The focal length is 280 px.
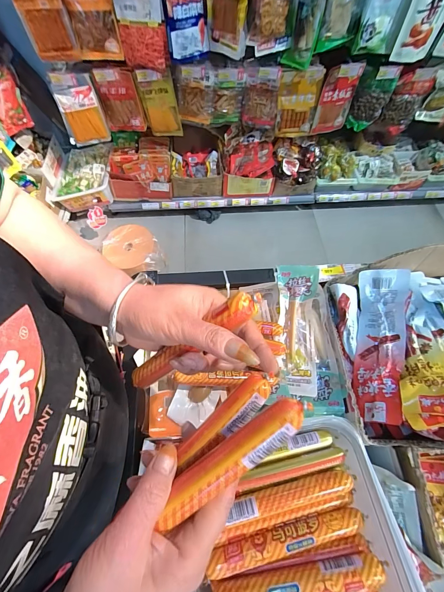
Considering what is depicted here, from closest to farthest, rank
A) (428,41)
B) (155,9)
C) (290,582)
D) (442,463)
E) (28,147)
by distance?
(290,582)
(442,463)
(155,9)
(428,41)
(28,147)

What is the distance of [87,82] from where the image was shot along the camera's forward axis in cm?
112.0

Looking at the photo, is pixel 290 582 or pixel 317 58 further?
pixel 317 58

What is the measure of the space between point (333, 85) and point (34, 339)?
1506mm

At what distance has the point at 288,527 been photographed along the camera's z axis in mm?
302

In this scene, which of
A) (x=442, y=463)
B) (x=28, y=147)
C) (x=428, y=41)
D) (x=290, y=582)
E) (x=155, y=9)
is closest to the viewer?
(x=290, y=582)

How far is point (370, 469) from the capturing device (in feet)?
1.041

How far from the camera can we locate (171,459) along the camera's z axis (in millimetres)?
204

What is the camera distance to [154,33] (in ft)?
3.312

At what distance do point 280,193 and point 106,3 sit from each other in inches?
40.32

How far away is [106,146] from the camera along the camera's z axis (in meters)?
1.554

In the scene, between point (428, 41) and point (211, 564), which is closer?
point (211, 564)

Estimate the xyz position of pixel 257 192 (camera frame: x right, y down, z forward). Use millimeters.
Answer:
(196, -563, 1539)

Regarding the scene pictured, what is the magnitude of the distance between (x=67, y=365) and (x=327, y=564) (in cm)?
31.8

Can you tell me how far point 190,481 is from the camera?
0.191 meters

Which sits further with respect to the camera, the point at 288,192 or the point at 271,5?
the point at 288,192

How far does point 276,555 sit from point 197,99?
1487 mm

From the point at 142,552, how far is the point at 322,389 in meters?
0.367

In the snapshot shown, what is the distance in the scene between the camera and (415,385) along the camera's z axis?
392mm

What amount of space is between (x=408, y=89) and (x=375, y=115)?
145 mm

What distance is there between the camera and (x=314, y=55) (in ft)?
3.717

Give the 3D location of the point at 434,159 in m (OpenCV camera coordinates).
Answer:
(1.204, -0.776, 1.603)

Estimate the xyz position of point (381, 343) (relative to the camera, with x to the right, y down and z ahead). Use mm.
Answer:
(253, 75, 447)
